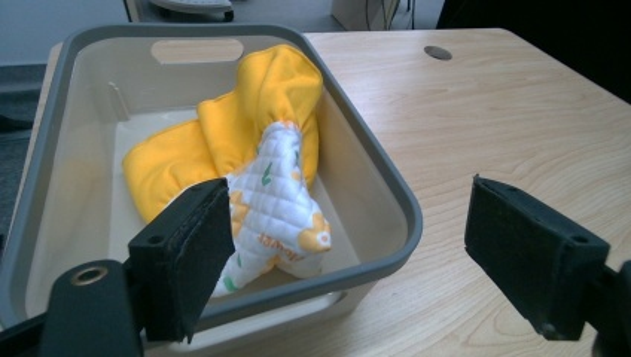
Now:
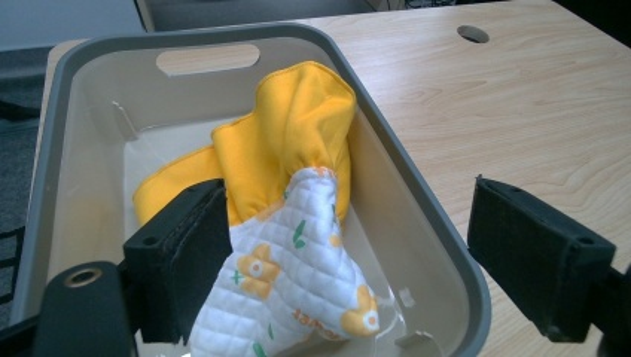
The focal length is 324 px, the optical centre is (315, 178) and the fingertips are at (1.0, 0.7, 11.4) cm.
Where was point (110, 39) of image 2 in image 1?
[111, 26]
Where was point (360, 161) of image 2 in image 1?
[327, 136]
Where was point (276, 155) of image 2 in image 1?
[251, 119]
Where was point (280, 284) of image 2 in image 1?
[249, 220]
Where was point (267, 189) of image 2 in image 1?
[243, 150]
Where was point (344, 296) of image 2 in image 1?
[301, 218]
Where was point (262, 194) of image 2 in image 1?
[239, 154]
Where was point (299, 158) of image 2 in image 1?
[270, 114]
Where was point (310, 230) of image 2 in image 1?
[276, 168]
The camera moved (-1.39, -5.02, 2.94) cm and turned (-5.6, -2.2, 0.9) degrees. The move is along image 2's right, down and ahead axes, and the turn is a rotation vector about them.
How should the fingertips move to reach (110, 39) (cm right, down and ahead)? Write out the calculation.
Same point in image 1: (111, 26)
Lens distortion: small
Without the rotation = (111, 26) rotated by (5.6, 2.2, -0.9) degrees = (115, -7)
Parallax in y = -7 - 39 = -46 px
Pixels from centre = -7 - 178 = -185 px
Depth = (focal length · move down - pixels from centre · move ahead) / parallax = (324 · (-5.02) - (-185) · 2.94) / (-46) = (-1626.48 - (-543.9)) / (-46) = -1082.58 / (-46) = 23.5 cm
Right of the camera ≈ -15.1 cm
Down from the camera ≈ -10.2 cm
Offset = (right, down, depth) - fingertips = (-15.1, -10.2, 23.5) - (1.0, 0.7, 11.4) = (-16.1, -10.9, 12.1) cm
Between the fingers? no
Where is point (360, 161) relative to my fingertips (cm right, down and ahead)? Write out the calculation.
Same point in image 1: (327, 136)
Lens distortion: small
Without the rotation = (327, 136) rotated by (5.6, 2.2, -0.9) degrees = (339, 103)
Parallax in y = 103 - 161 = -58 px
Pixels from centre = 103 - 178 = -75 px
Depth = (focal length · move down - pixels from centre · move ahead) / parallax = (324 · (-5.02) - (-75) · 2.94) / (-58) = (-1626.48 - (-220.5)) / (-58) = -1405.98 / (-58) = 24.2 cm
Right of the camera = (x - centre x) · depth / focal length = (360 - 315) · 24.2 / 324 = 3.4 cm
Down from the camera = (y - centre y) · depth / focal length = (161 - 178) · 24.2 / 324 = -1.3 cm
Offset = (right, down, depth) - fingertips = (3.4, -1.3, 24.2) - (1.0, 0.7, 11.4) = (2.4, -2.0, 12.8) cm
Between the fingers? no
